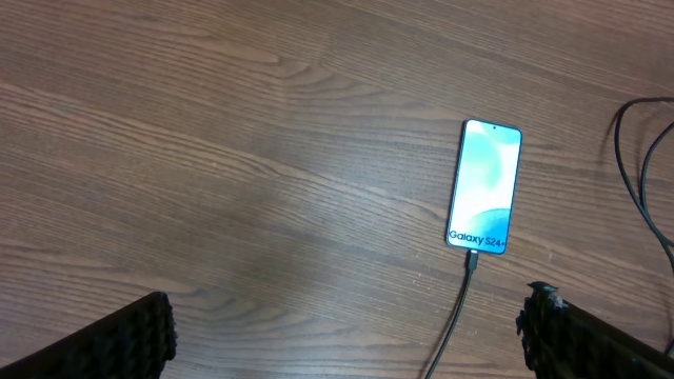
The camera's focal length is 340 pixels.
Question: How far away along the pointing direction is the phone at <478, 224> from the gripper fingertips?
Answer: Something like 0.280 metres.

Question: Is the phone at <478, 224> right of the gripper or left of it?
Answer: Easy: right.

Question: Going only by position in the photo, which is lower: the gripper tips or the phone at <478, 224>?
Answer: The gripper tips are lower in the photo.

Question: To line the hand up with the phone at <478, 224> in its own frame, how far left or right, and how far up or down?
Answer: Go 0.169 metres right and 0.146 metres down.

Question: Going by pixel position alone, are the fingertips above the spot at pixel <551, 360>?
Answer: Yes.

